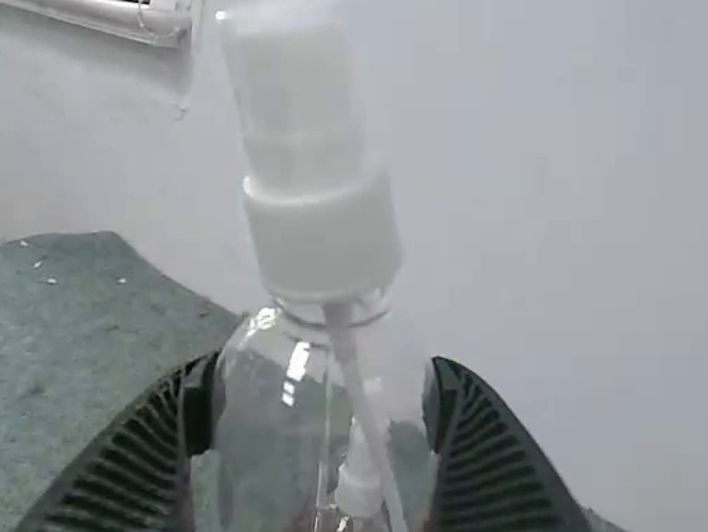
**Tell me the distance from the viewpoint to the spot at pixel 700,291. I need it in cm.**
The spot at pixel 700,291 sits about 40 centimeters away.

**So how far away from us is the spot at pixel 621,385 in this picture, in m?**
Looks like 0.44 meters.

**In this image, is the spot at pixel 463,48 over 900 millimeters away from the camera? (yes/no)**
No.

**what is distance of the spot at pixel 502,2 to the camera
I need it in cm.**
The depth is 44 centimeters.

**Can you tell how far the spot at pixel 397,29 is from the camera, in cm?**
Its depth is about 48 centimeters.

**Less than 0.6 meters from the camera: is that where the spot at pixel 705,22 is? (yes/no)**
Yes.

